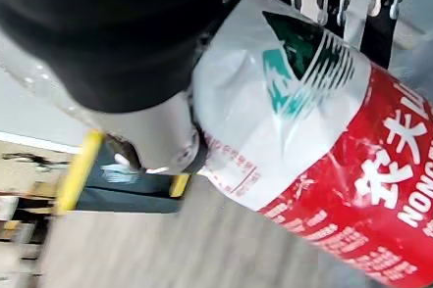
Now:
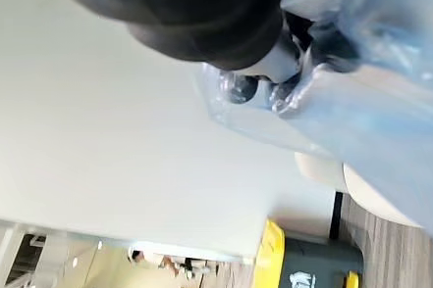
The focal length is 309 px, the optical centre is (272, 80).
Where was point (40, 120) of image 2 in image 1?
out of view
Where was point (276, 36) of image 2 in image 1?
on the gripper
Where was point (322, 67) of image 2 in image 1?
moved
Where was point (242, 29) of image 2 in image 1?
on the gripper
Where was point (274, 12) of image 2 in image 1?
on the gripper
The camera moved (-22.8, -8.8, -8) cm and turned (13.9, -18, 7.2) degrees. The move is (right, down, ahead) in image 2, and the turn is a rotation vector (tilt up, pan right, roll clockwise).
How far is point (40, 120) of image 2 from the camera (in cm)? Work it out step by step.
Same point in image 1: out of view, so can't triangulate
Depth ≈ 94.0 cm
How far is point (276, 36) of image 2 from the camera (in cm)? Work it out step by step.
Same point in image 1: it moves with the camera, so can't triangulate
Depth ≈ 7.8 cm
